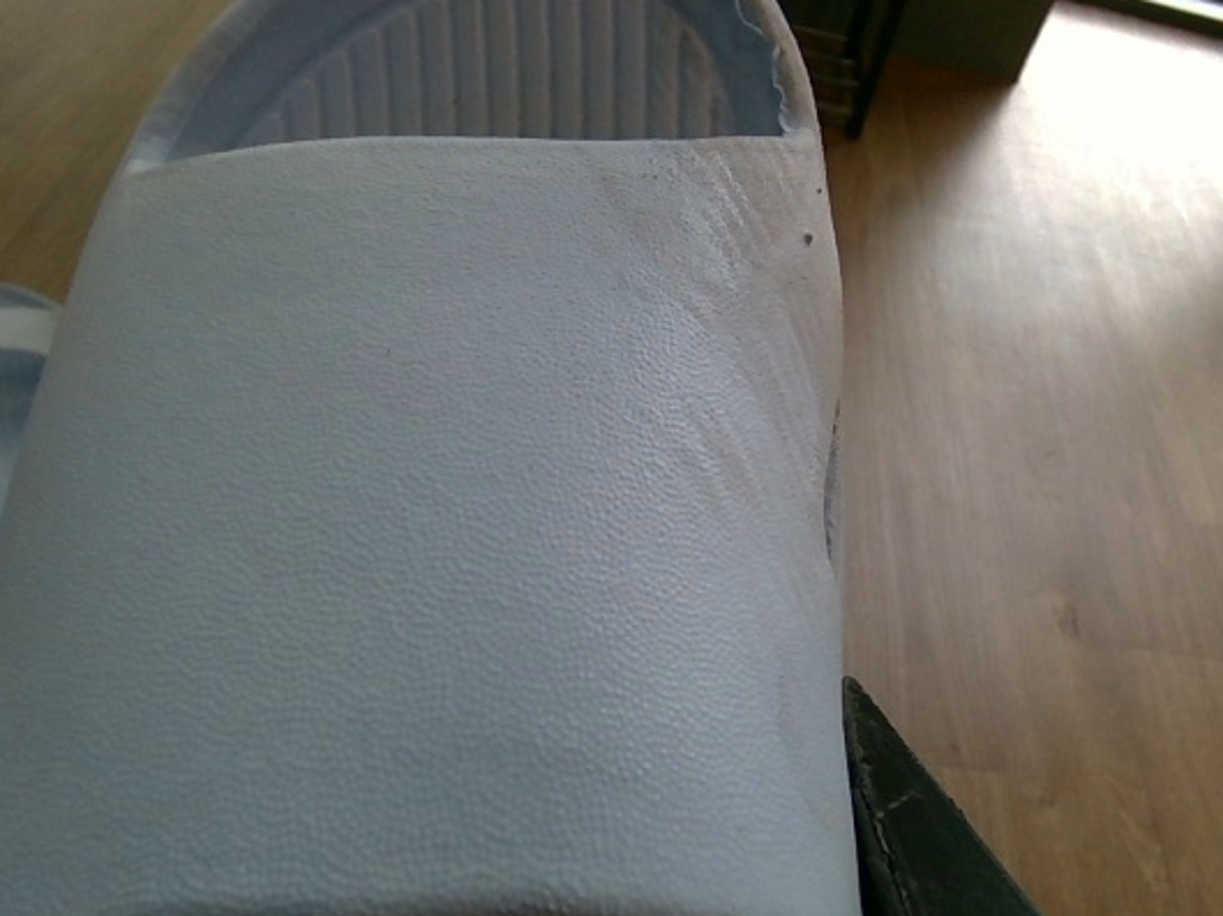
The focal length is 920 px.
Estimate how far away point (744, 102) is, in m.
0.097
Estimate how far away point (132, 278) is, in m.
0.079
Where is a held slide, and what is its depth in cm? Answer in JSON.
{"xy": [460, 515], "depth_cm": 6.5}
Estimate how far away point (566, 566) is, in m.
0.064
